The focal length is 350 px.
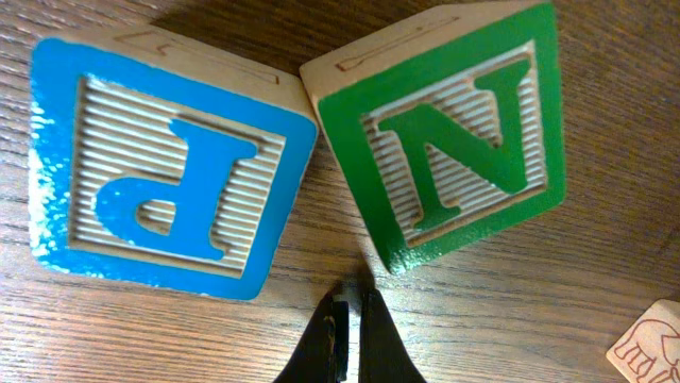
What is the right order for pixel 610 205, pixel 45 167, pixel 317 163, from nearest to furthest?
pixel 45 167, pixel 317 163, pixel 610 205

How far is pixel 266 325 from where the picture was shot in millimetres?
96

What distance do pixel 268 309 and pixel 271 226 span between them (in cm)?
5.5

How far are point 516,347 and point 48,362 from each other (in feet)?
0.465

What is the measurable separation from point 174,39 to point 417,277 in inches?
3.14

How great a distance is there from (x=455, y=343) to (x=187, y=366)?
0.083 m

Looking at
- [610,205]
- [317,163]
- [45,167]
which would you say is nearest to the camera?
[45,167]

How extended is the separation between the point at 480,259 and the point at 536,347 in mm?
53

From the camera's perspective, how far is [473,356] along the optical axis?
0.118 m

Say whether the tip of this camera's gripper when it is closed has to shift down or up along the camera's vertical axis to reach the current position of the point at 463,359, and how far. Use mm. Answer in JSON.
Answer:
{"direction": "down", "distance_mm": 24}

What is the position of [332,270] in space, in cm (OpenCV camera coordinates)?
(-0.2, 2.1, 9.1)

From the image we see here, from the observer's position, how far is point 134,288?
8.4cm

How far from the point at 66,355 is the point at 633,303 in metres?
0.176

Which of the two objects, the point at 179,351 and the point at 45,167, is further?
the point at 179,351

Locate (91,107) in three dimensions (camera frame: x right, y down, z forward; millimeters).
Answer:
(-27, -9, 36)

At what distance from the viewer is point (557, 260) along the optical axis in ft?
0.338

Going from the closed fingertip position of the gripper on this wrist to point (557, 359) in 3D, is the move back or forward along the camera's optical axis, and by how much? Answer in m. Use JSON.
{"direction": "forward", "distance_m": 0.032}

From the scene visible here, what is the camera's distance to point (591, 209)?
96mm

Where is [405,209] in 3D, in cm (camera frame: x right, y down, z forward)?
(0.9, 0.2, 4.9)

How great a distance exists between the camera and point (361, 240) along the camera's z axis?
88 mm

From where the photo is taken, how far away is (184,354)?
0.096 meters

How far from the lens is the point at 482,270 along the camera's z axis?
0.327ft

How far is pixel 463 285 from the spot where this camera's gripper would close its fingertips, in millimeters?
38

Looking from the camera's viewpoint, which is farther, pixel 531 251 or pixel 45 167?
pixel 531 251

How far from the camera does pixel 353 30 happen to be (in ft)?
0.213

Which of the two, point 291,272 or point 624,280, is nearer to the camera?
point 291,272

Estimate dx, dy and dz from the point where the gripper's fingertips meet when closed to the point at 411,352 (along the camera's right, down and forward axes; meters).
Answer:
(0.024, 0.018, 0.016)
